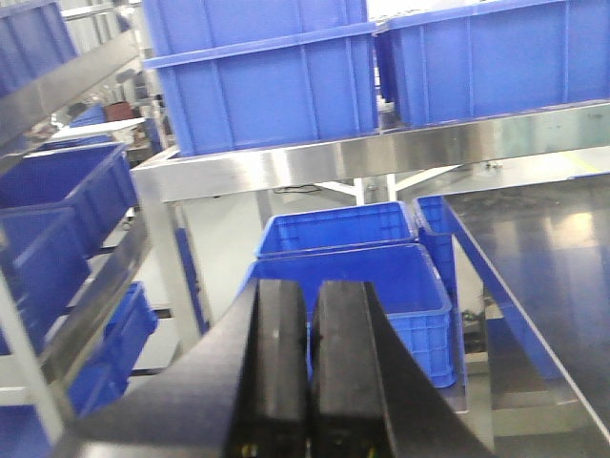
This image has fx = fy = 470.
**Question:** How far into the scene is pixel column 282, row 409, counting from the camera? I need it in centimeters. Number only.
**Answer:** 7.8

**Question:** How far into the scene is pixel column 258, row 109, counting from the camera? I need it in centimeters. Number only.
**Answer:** 72.4

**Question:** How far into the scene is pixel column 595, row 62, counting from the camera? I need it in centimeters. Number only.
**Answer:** 68.9

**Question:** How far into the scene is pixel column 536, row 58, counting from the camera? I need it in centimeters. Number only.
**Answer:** 68.9

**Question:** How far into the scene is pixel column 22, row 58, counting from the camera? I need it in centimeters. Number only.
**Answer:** 85.8

